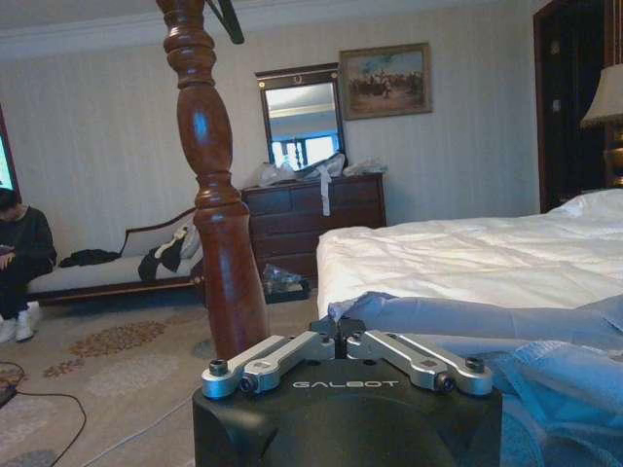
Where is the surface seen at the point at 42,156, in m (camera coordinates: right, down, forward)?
(-2.537, -0.768, 3.543)

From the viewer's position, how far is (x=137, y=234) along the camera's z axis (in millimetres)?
3563

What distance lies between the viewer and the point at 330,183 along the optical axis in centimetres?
312.6

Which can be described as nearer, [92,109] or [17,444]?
[17,444]

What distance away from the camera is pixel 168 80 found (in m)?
3.471

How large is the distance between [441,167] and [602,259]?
9.732ft

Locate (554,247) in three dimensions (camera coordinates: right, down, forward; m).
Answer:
(0.601, 0.023, 0.951)

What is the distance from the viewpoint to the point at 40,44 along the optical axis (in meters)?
3.408

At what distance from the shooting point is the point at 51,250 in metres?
3.149

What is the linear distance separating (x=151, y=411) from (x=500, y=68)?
3827 mm

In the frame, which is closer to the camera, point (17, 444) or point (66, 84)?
point (17, 444)

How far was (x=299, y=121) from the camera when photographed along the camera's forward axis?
11.463ft

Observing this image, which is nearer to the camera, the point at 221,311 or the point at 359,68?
the point at 221,311

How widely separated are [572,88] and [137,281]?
4024 millimetres

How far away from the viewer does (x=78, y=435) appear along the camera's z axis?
1.473m

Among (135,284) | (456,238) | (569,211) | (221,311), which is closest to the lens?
(221,311)

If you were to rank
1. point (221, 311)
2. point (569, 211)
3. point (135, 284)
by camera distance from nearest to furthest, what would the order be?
point (221, 311) < point (569, 211) < point (135, 284)

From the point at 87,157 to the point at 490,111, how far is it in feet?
12.420

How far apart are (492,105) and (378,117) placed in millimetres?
1070

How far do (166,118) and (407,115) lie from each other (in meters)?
2.221

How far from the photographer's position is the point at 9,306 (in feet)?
9.220

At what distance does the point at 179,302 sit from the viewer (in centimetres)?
329.0

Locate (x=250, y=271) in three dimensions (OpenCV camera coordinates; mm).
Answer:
(-105, 56, 636)
